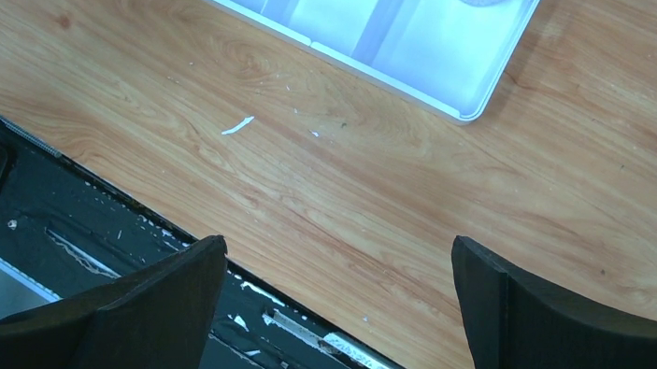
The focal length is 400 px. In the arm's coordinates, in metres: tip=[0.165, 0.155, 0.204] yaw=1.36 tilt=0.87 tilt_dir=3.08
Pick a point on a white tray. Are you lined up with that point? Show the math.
White tray: at (380, 18)
Where the gripper would land if it went straight down: (387, 212)
Error right in the image ≈ -0.005 m
Error up in the image ≈ 0.157 m
Image right, in the arm's axes = (cos(yaw), sin(yaw)) = (cos(1.36), sin(1.36)) = (0.209, 0.978)
Image up, in the arm's axes = (-sin(yaw), cos(yaw)) = (-0.978, 0.209)
Move = error right × image right + error up × image up = -0.005 × (0.209, 0.978) + 0.157 × (-0.978, 0.209) = (-0.155, 0.028) m
New position = tip + move = (0.165, 0.155) + (-0.155, 0.028) = (0.010, 0.183) m
Length of the move = √((-0.155)² + 0.028²) = 0.158 m
Lined up (within 0.02 m)? 0.158 ≥ 0.02, so no
